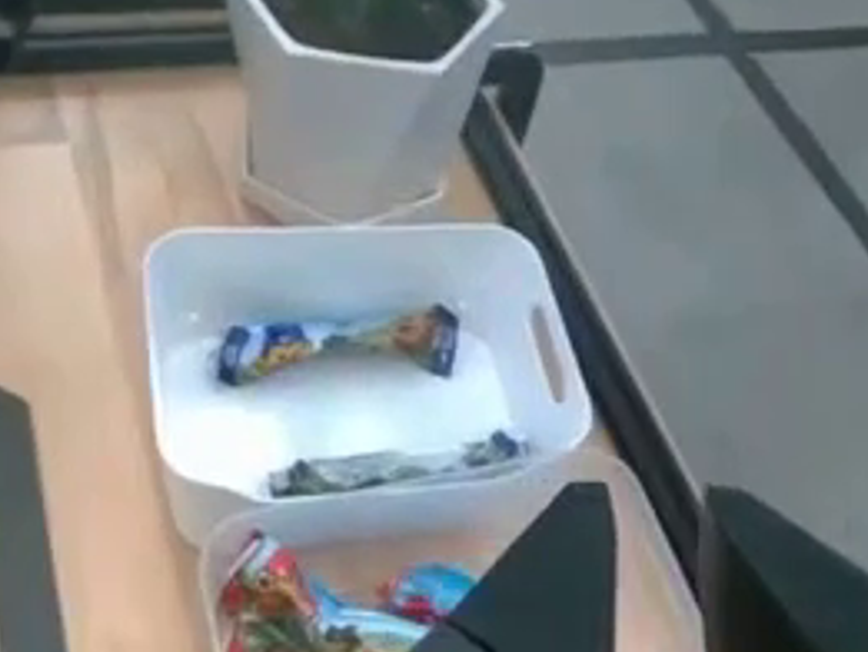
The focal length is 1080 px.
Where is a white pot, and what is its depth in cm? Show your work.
Position in the image: (357, 68)
Edges: (241, 68), (483, 68)
Apparent size = 483 - 241 = 242 px
True size ≈ 12.8 cm
Distance = focal length · true size / apparent size = 1080 · 12.8 / 242 = 57.1 cm
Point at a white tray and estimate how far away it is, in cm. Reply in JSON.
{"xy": [357, 380], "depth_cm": 58.0}
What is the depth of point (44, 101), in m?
0.644
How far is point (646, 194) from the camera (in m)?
2.074
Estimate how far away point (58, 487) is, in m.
0.508
